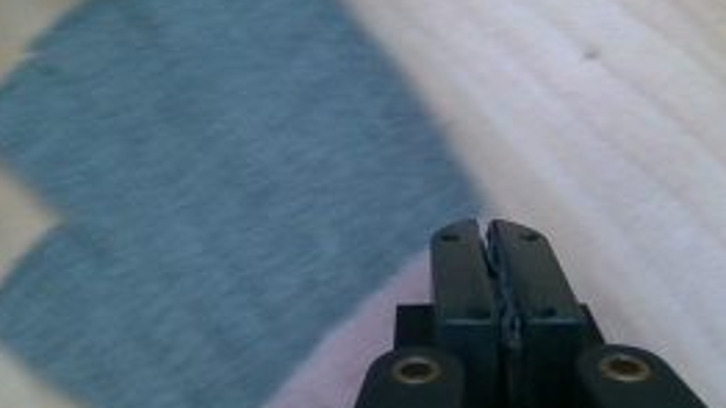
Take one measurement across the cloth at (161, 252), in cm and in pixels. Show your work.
True span: about 10.7 cm
Endpoints: (24, 357), (397, 74)
Span in pixels = sqrt((397 - 24)^2 + (357 - 74)^2) = 468 px
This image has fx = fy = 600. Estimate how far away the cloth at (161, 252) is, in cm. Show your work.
Depth = focal length * true span / span in pixels = 600 * 10.7 / 468 = 13.7 cm
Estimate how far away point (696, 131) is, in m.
0.141
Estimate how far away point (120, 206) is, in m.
0.141
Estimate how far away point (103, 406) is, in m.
0.131
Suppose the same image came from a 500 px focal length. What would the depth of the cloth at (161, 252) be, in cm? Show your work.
Depth = focal length * true span / span in pixels = 500 * 10.7 / 468 = 11.4 cm
